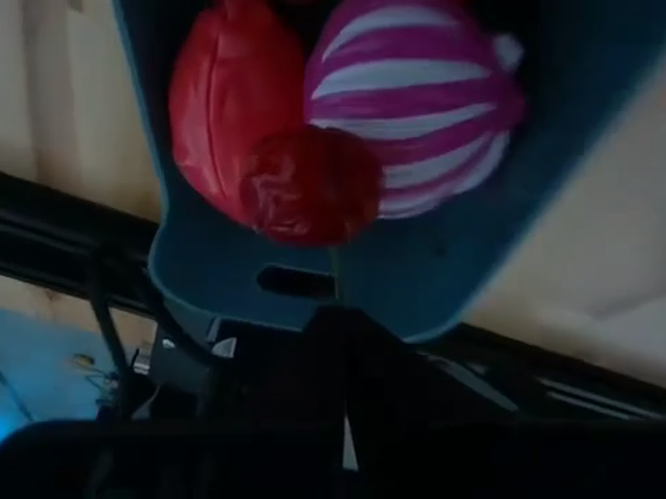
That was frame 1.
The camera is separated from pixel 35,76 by 16.3 centimetres.
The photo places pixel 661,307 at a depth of 24.2 centimetres.
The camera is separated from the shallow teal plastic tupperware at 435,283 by 15.0 centimetres.
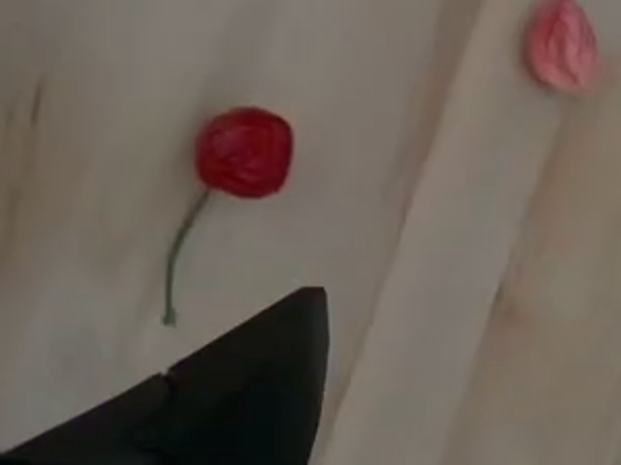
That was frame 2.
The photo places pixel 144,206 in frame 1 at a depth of 21.7 centimetres.
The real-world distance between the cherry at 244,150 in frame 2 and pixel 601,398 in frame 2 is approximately 18.9 centimetres.
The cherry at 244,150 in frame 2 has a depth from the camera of 17.3 centimetres.
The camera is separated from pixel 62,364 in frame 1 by 269.2 centimetres.
